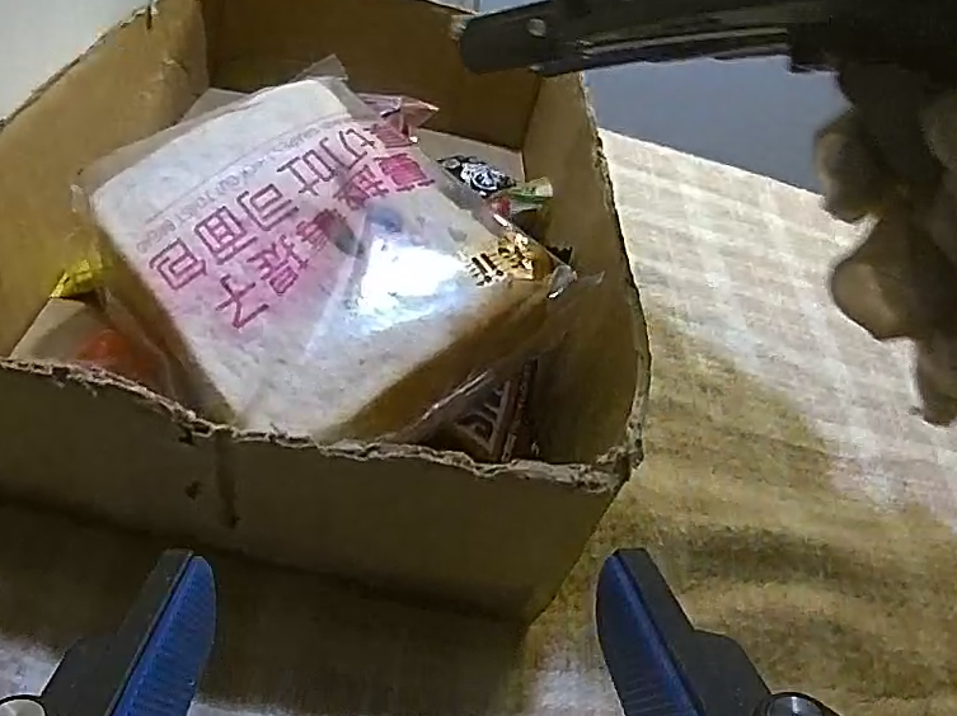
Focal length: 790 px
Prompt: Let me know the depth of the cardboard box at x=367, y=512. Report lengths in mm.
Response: The cardboard box at x=367, y=512 sits about 148 mm away.

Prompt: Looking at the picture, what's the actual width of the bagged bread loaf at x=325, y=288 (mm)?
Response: 79 mm, roughly.

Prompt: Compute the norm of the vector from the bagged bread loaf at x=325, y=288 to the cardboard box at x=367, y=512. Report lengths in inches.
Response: About 2.2 in, straight-line.

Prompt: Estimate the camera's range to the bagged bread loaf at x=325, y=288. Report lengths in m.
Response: The camera is 0.178 m from the bagged bread loaf at x=325, y=288.

